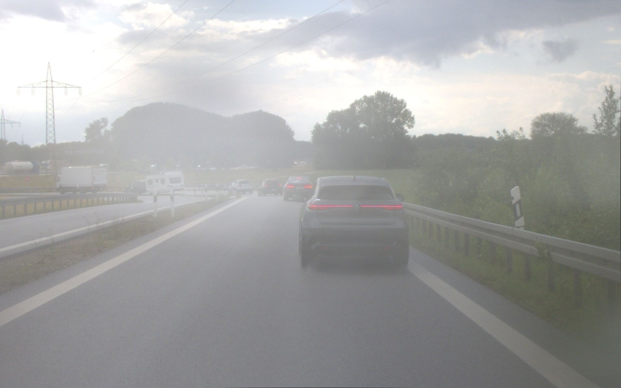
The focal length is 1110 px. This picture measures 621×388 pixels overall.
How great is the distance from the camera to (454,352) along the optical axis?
9.64 m

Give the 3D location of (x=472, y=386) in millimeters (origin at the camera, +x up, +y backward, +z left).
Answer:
(-1408, -7991, -1180)

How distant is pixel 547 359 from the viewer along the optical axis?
9.25m

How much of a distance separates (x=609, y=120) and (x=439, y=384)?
15612 millimetres

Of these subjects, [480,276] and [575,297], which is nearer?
[575,297]

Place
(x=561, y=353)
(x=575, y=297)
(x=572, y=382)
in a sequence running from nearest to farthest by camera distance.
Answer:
(x=572, y=382) < (x=561, y=353) < (x=575, y=297)

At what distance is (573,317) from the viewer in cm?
1188

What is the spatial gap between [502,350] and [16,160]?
8.18m

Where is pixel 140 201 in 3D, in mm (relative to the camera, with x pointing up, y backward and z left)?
(-420, -40016, 6075)

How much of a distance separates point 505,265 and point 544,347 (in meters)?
8.21

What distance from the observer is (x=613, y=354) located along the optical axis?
958 centimetres

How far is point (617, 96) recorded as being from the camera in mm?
21762

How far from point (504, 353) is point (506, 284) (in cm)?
593

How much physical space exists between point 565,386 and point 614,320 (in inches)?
117

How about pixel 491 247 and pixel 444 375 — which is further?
pixel 491 247

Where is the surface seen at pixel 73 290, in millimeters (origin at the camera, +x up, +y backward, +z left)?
(-1309, -14547, 3084)

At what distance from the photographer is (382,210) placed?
16.9m

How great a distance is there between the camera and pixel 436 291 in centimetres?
1677

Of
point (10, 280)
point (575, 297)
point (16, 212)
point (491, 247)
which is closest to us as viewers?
point (575, 297)

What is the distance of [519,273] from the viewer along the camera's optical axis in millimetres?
15785

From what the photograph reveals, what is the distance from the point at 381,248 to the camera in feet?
55.3

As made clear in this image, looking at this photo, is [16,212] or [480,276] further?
[480,276]

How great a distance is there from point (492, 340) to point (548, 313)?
2.33 m
